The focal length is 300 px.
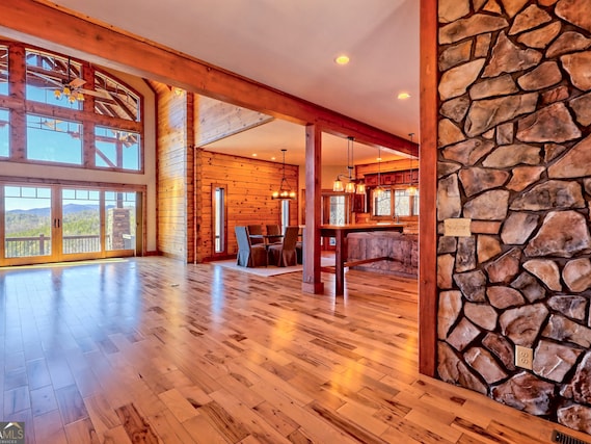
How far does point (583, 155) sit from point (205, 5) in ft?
9.08

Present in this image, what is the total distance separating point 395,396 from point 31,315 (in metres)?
4.03

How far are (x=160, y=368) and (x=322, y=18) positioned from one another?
315 centimetres

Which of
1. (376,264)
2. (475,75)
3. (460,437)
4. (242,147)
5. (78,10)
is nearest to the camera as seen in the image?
(460,437)

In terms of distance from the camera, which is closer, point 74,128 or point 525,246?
point 525,246

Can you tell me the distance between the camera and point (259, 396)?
1959 millimetres

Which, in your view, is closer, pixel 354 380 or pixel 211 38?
pixel 354 380

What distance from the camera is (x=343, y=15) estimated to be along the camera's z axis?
8.49 ft

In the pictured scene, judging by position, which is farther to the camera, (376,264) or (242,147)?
(242,147)

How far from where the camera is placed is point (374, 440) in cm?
159

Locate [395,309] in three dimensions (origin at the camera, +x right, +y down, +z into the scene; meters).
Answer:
(1.24, 1.08, 3.80)

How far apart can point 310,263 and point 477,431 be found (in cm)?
315

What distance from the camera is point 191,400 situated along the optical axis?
1.91m

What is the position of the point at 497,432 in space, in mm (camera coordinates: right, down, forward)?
(1088, 1134, 1662)

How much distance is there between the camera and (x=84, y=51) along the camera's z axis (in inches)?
105

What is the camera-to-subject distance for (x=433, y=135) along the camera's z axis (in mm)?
2188

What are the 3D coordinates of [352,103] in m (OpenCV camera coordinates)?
(0.88, -1.82, 4.69)

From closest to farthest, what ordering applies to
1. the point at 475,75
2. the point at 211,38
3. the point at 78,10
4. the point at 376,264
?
the point at 475,75 < the point at 78,10 < the point at 211,38 < the point at 376,264

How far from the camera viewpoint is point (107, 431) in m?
1.62

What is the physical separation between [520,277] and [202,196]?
24.6ft

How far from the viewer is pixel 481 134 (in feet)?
6.59

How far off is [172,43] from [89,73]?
7210 millimetres

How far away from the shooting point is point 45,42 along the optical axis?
2523 mm
